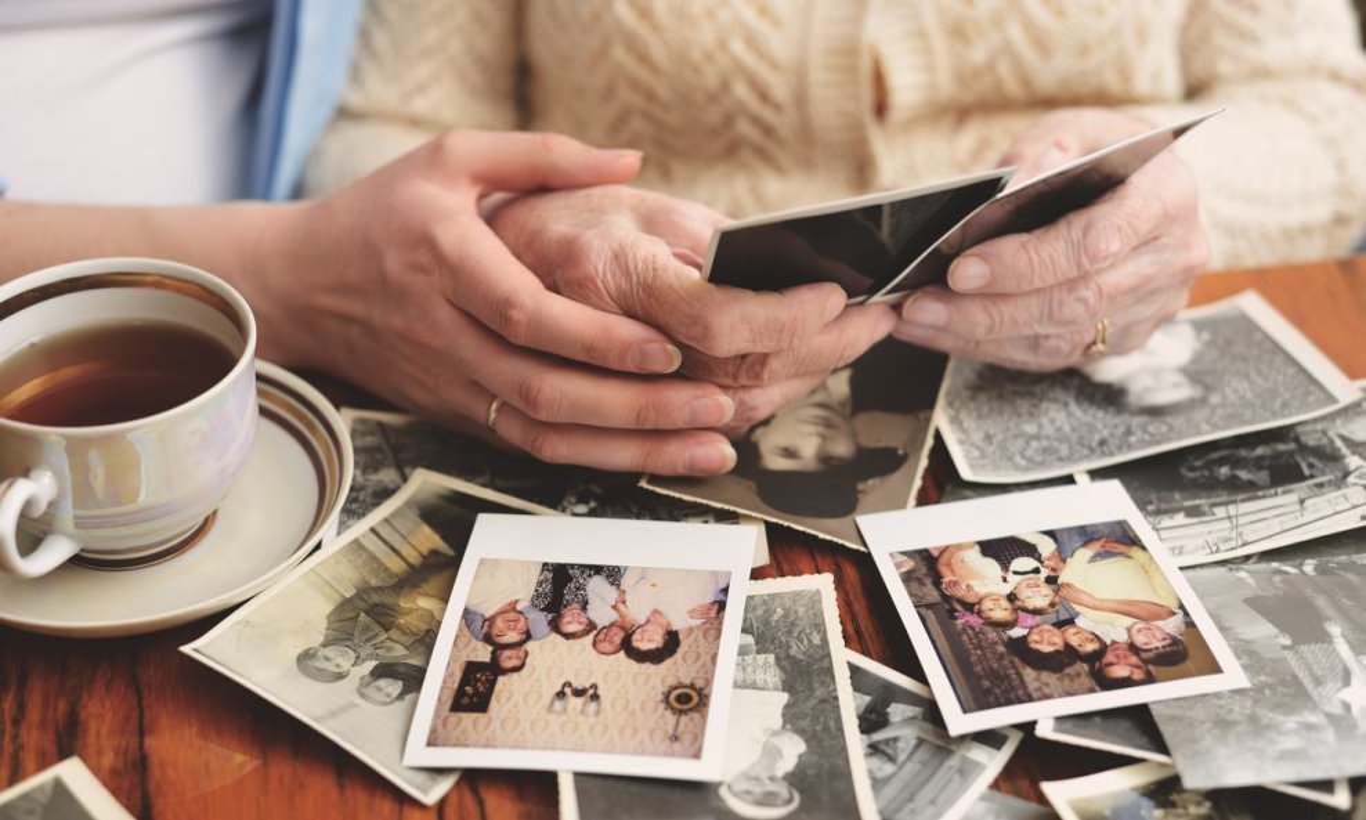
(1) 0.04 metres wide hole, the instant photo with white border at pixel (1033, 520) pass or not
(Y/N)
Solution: N
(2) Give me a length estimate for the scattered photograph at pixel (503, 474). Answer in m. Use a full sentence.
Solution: The overall length of the scattered photograph at pixel (503, 474) works out to 0.136 metres.
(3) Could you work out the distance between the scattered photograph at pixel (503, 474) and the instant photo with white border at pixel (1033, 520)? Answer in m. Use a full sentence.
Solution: The instant photo with white border at pixel (1033, 520) lies at a distance from the scattered photograph at pixel (503, 474) of about 0.169 metres.
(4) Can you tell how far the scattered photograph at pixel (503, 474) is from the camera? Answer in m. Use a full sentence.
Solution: The estimated depth of the scattered photograph at pixel (503, 474) from the camera is 0.490 metres.
